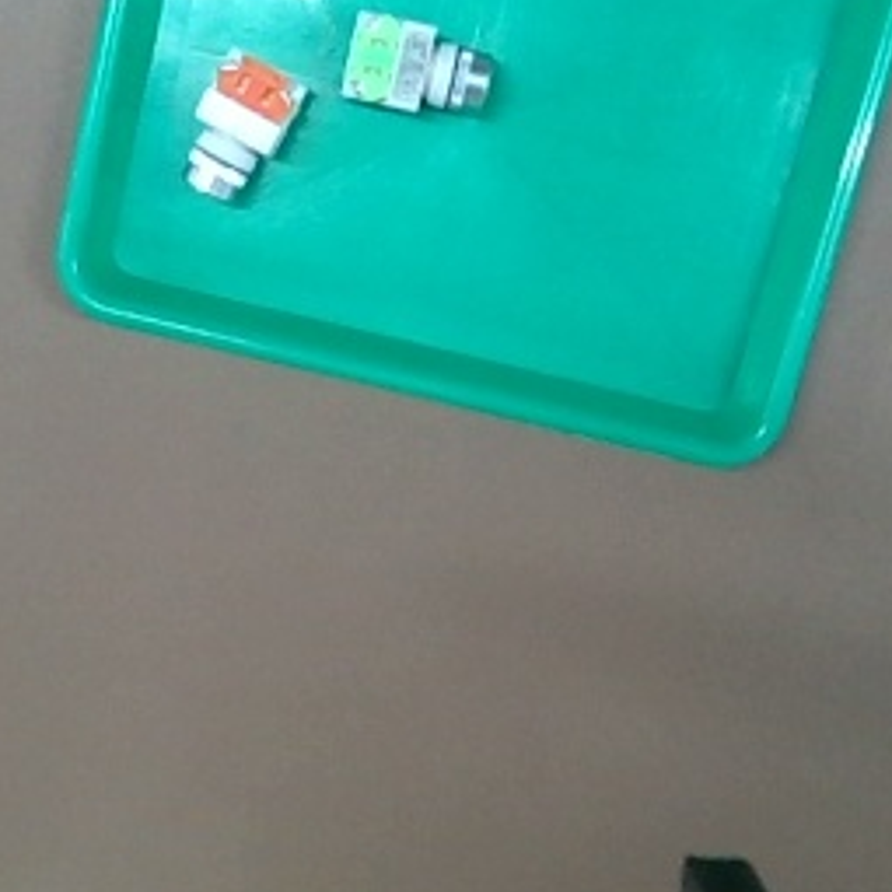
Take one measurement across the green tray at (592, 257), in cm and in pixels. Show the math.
True size ≈ 33.5 cm
Edge pixels: (106, 14), (850, 196)
Size in the image = √((850 − 106)² + (196 − 14)²) = 766 px
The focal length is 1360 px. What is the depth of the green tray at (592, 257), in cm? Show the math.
Distance from the camera = focal length × true size ÷ size in the image = 1360 × 33.5 ÷ 766 = 59.5 cm
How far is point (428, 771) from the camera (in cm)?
67.7
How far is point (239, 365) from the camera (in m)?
0.64
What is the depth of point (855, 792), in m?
0.67
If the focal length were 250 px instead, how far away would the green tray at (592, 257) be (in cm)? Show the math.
Distance from the camera = focal length × true size ÷ size in the image = 250 × 33.5 ÷ 766 = 10.9 cm
